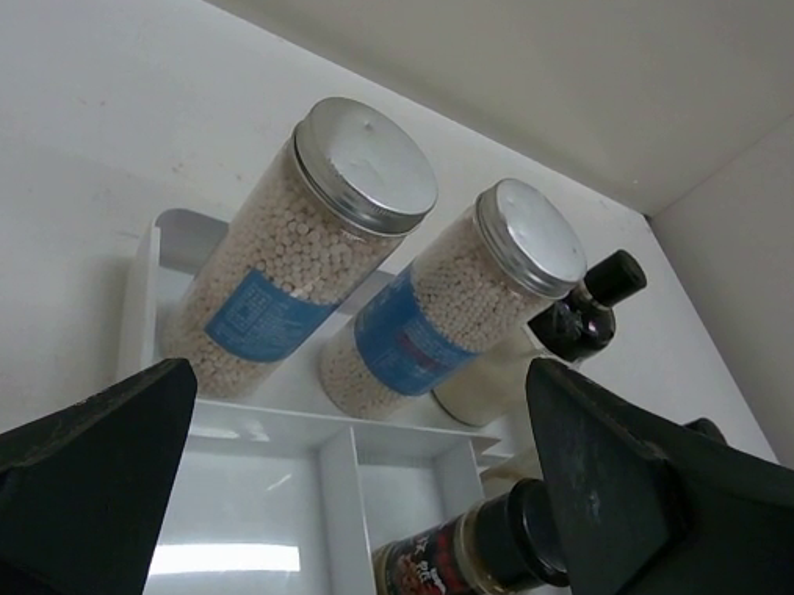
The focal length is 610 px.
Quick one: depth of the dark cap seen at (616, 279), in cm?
Close to 32.6 cm.
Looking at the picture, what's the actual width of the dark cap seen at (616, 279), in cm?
It's about 2.9 cm across.
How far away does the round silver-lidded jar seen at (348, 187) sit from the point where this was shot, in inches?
Somewhere near 8.1 in.
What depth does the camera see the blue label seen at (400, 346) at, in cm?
Approximately 30.4 cm.
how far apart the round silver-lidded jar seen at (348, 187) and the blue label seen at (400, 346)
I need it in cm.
Somewhere around 11.7 cm.
